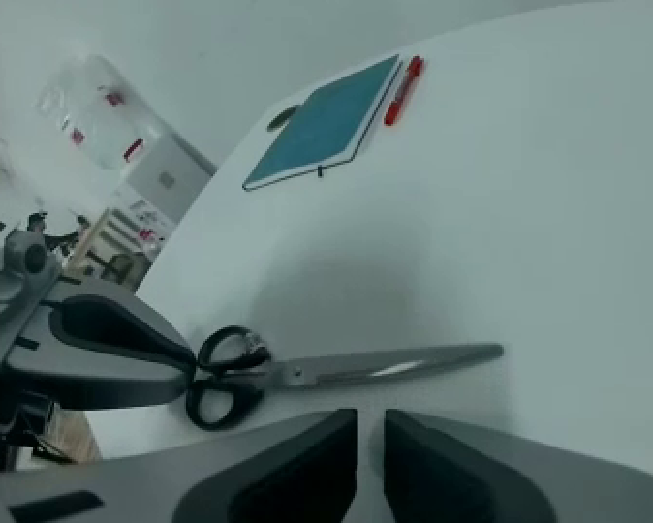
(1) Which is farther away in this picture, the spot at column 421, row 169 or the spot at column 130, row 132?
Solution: The spot at column 130, row 132.
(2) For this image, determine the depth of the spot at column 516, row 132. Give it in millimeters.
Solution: About 157 mm.
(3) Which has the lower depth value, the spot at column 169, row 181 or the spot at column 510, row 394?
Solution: The spot at column 510, row 394.
